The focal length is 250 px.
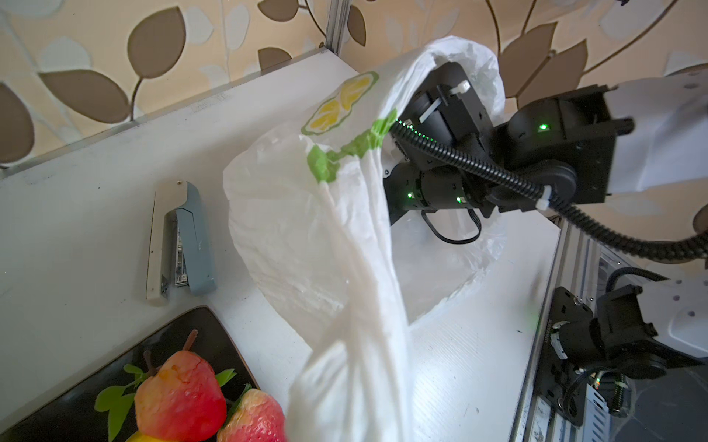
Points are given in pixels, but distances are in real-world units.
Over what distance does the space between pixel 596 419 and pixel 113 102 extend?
0.86 metres

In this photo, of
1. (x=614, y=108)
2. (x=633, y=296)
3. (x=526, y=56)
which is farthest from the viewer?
(x=526, y=56)

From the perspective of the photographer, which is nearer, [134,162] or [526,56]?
[134,162]

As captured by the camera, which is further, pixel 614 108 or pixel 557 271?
pixel 557 271

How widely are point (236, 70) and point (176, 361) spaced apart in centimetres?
52.4

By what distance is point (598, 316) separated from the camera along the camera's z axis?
33.8 centimetres

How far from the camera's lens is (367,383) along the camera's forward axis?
0.07 m

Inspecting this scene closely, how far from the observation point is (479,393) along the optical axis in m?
0.34

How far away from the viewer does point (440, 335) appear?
36.4 centimetres

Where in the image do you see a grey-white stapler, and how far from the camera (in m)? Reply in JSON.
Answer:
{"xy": [180, 241], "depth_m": 0.307}

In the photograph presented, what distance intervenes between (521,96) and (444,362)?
513mm

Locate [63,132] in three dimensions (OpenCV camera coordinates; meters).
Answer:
(-0.431, -0.123, 0.366)

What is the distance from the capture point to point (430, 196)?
25.0cm

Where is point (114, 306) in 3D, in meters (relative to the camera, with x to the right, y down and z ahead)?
(-0.277, 0.092, 0.285)

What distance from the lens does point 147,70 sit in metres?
0.40

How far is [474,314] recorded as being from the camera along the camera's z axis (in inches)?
15.54

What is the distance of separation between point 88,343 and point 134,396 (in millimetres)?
101

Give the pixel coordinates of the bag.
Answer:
(345, 268)

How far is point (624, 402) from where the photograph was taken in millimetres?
384
